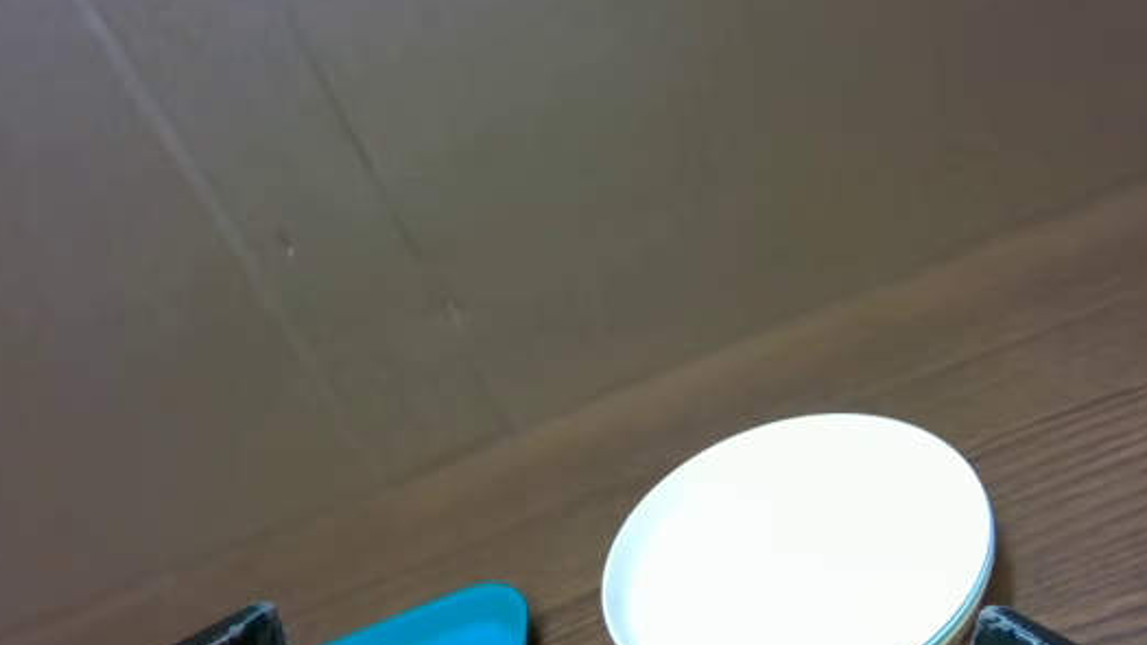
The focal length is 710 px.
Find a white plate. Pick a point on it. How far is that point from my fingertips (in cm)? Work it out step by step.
Where the fingertips would meet: at (623, 644), depth ≈ 9.5 cm
White plate: at (798, 560), depth ≈ 34.8 cm
Ahead = object depth - fingertip depth = 34.8 - 9.5 = 25.3 cm
Right of the fingertips ≈ 8.5 cm
Down from the fingertips ≈ 5.2 cm
Total distance = √(ahead² + right² + down²) = √(25.3² + 8.5² + 5.2²) = 27.2 cm
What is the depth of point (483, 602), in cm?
42.1
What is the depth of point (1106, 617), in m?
0.27
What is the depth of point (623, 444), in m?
0.55
